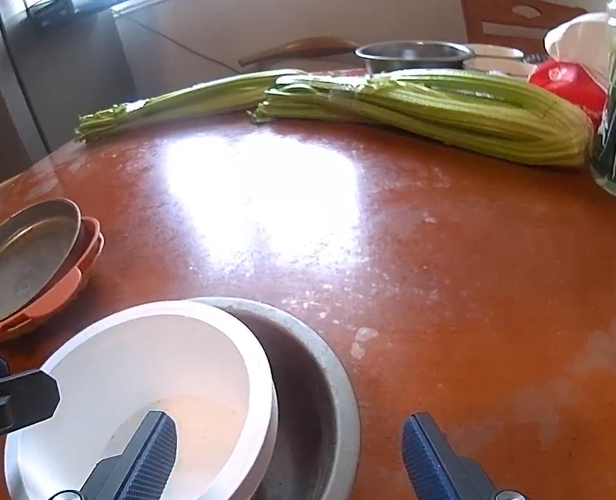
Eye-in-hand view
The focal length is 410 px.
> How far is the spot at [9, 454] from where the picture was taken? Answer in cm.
11.3 centimeters
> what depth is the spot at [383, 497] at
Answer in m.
0.145 meters
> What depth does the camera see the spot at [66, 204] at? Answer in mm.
305 millimeters
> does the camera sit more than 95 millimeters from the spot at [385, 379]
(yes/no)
yes
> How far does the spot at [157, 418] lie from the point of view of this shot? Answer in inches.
4.0 inches
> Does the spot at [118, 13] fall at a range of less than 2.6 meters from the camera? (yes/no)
yes
